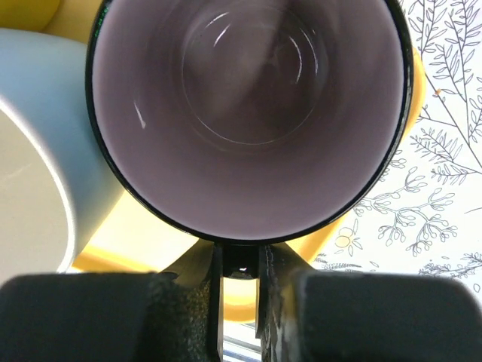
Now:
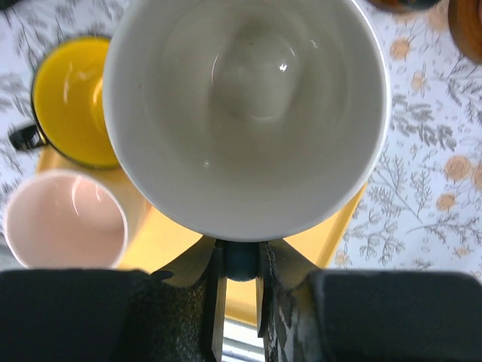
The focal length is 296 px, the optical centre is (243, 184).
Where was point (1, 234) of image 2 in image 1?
out of view
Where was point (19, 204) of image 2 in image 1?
out of view
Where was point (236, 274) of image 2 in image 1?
moved
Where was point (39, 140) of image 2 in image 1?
out of view
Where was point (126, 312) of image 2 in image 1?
on the gripper
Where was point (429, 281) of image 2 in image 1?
on the gripper
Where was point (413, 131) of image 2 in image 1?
out of view
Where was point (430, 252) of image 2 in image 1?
out of view
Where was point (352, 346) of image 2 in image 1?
on the gripper
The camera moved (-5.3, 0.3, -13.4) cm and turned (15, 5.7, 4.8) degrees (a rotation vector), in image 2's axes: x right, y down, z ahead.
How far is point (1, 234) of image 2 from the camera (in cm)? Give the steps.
Same point in image 1: out of view, so can't triangulate
Depth by eye ≈ 29.8 cm
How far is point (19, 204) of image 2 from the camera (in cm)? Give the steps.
Same point in image 1: out of view, so can't triangulate
Depth by eye ≈ 20.8 cm
